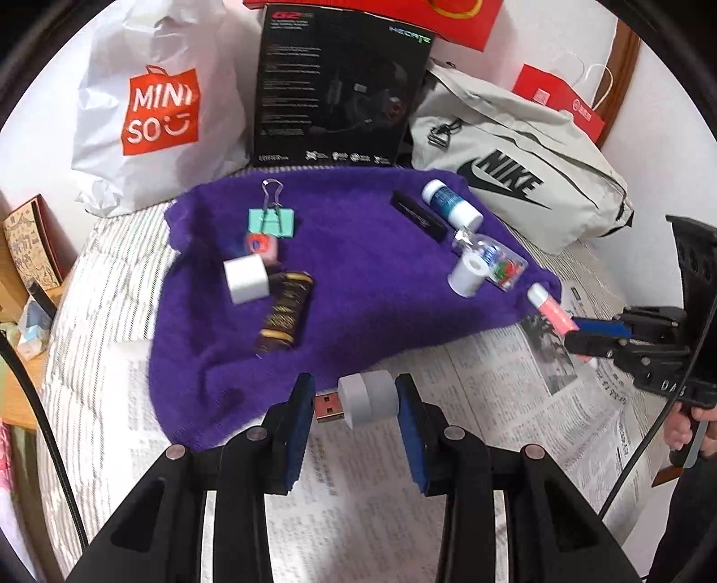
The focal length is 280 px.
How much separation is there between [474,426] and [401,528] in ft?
0.30

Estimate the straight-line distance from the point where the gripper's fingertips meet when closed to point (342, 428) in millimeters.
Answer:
53

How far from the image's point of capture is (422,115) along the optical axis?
32.1 cm

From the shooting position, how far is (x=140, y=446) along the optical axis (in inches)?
4.83

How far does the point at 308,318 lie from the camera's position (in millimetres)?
201

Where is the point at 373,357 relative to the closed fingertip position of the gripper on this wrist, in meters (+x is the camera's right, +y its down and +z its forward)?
(0.014, -0.003, 0.055)

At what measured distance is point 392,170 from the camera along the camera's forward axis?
30.2 cm

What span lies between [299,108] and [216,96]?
11.6cm

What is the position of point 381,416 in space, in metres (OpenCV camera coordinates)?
(0.011, 0.043, 0.106)

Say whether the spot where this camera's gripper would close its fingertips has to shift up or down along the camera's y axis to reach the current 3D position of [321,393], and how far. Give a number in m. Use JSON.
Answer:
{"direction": "down", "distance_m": 0.019}

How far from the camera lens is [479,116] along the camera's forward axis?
289 millimetres

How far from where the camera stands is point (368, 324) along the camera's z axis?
0.21 metres

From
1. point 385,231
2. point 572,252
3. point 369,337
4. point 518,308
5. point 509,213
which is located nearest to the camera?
point 369,337

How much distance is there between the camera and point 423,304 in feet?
0.75

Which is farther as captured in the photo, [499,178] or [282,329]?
[499,178]

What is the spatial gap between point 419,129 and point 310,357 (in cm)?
36.7

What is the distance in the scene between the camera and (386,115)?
11.84 inches

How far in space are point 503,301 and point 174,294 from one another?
251 mm

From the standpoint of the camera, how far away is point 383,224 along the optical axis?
0.931 feet

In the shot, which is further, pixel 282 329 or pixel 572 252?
pixel 572 252

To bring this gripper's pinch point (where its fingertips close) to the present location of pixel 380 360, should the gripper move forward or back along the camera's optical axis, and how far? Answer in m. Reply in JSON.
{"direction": "forward", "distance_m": 0.063}

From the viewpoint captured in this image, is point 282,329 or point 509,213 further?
point 509,213

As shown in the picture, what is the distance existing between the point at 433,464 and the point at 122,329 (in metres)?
0.24

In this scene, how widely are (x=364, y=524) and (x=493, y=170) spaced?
41.4cm

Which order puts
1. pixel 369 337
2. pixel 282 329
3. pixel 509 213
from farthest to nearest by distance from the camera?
pixel 509 213
pixel 369 337
pixel 282 329

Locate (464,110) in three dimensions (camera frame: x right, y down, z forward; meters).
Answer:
(0.154, -0.281, 0.288)

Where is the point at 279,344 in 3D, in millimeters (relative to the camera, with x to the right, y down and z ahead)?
(-47, 21, 168)
